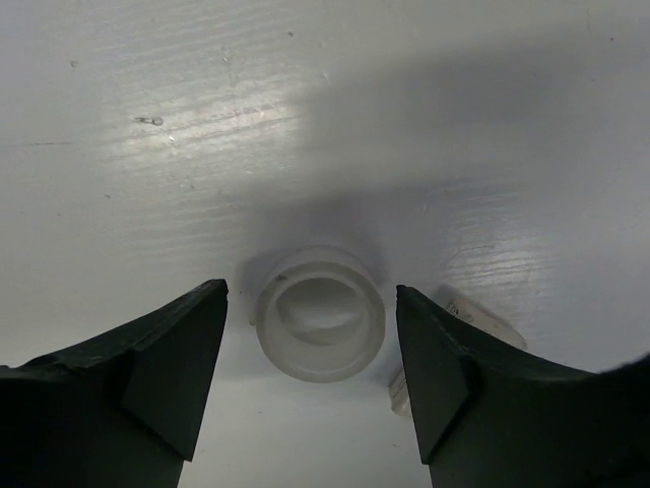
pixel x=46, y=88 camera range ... 14.5 cm
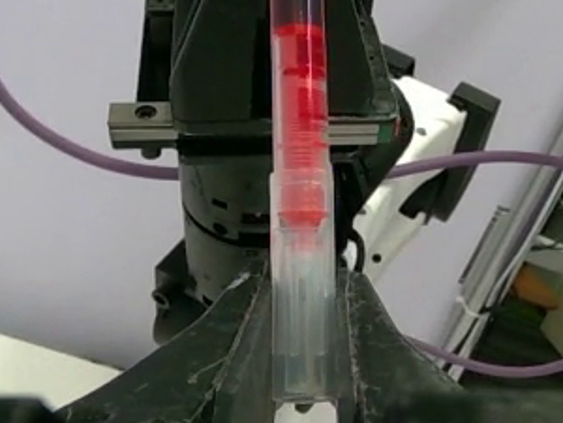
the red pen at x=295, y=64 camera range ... 12.8 cm
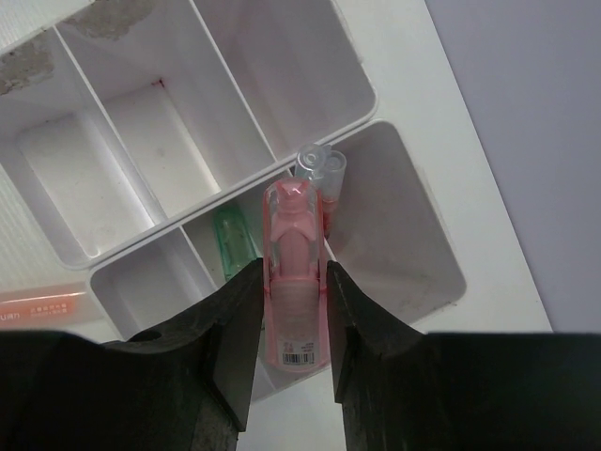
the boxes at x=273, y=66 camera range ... 20.6 cm
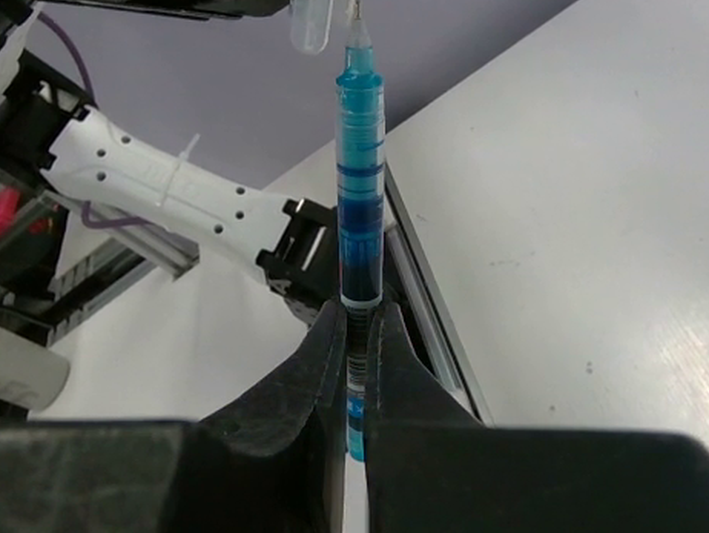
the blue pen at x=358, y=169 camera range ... 12.1 cm
